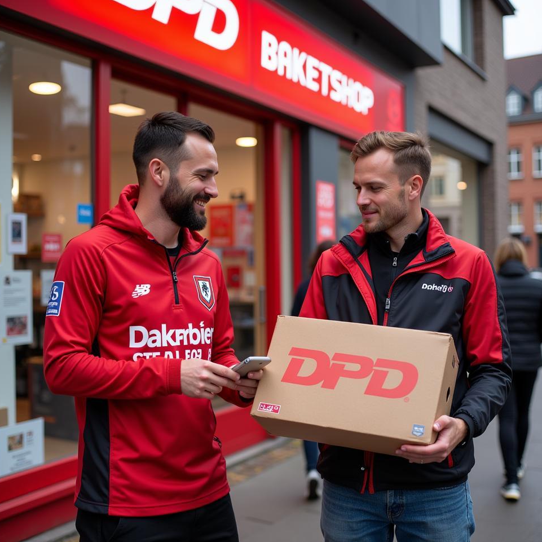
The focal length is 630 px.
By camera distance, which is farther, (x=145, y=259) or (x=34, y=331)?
(x=34, y=331)

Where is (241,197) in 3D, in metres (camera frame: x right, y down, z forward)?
(-0.32, -0.79, 6.71)

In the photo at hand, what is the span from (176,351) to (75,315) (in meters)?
0.36

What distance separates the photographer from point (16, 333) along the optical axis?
4194 mm

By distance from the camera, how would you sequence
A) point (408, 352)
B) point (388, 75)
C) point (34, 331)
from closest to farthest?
point (408, 352), point (34, 331), point (388, 75)

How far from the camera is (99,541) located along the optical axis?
1.94 metres

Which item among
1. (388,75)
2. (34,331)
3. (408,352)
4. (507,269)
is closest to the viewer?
(408,352)

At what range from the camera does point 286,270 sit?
6957mm

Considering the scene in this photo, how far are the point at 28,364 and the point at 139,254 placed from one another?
2.64m

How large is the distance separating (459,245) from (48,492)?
3.20 m

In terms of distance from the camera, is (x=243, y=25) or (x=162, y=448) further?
(x=243, y=25)

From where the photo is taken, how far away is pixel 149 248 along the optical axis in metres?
2.15

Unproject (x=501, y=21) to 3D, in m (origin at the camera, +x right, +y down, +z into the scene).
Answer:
(4.96, -5.37, 13.50)

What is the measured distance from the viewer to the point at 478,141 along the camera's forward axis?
42.0ft

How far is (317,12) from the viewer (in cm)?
695

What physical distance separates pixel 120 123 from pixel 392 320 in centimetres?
357

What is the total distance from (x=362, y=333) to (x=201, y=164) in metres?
0.82

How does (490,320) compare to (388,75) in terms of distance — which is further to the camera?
(388,75)

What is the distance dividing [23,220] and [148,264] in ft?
8.22

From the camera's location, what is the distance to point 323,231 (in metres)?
7.19

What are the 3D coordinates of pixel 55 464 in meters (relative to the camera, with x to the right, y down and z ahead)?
(-1.44, 1.30, 4.20)

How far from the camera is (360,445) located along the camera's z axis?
1890 millimetres

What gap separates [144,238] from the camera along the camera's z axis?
214cm
